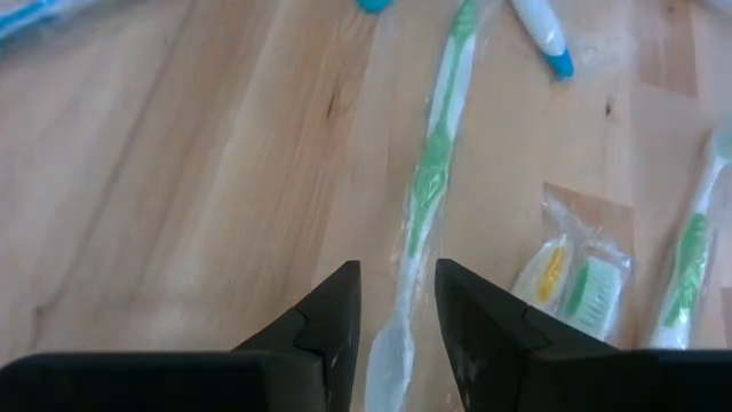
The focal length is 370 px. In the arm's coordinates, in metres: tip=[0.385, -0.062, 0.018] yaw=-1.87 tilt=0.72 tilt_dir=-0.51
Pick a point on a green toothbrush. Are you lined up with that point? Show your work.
Green toothbrush: pixel (429, 188)
Spot straight below the gripper: (383, 287)
Gap right in the image ≈ 0.019 m
Gap up in the image ≈ 0.039 m
Image right, in the arm's axes = (cos(yaw), sin(yaw)) = (cos(-1.87), sin(-1.87)) = (-0.295, -0.956)
Image up, in the arm's axes = (-sin(yaw), cos(yaw)) = (0.956, -0.295)
Move = gap right * image right + gap up * image up = 0.019 * (-0.295, -0.956) + 0.039 * (0.956, -0.295) = (0.032, -0.030) m
Target = tip + move = (0.385, -0.062) + (0.032, -0.030) = (0.417, -0.092) m
Length of the move = sqrt(0.032^2 + (-0.030)^2) = 0.044 m
Lined up (within 0.02 m)? 0.044 >= 0.02, so no
